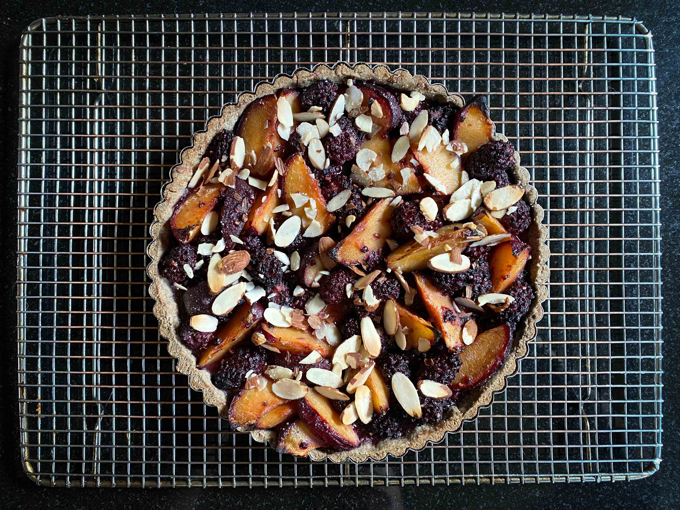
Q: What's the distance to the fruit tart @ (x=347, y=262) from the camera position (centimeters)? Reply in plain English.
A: Relative to the camera, the fruit tart @ (x=347, y=262) sits at a depth of 38cm.
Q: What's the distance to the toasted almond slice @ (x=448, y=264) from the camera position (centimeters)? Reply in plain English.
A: Relative to the camera, the toasted almond slice @ (x=448, y=264) sits at a depth of 38cm.
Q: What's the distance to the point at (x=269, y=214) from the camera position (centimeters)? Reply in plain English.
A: Relative to the camera, the point at (x=269, y=214) sits at a depth of 39cm.
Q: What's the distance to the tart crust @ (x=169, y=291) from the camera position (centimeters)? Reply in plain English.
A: Relative to the camera, the tart crust @ (x=169, y=291) sits at a depth of 41cm.
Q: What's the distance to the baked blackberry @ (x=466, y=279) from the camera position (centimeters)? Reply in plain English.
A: Relative to the camera, the baked blackberry @ (x=466, y=279) sits at a depth of 38cm.
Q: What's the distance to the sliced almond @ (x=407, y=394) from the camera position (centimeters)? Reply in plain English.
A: Relative to the camera, the sliced almond @ (x=407, y=394) sits at a depth of 39cm.
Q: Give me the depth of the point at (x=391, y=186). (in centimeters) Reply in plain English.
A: In camera coordinates, the point at (x=391, y=186) has a depth of 39cm.
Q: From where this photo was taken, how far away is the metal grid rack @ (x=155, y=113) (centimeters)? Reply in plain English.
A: The metal grid rack @ (x=155, y=113) is at a depth of 48cm.
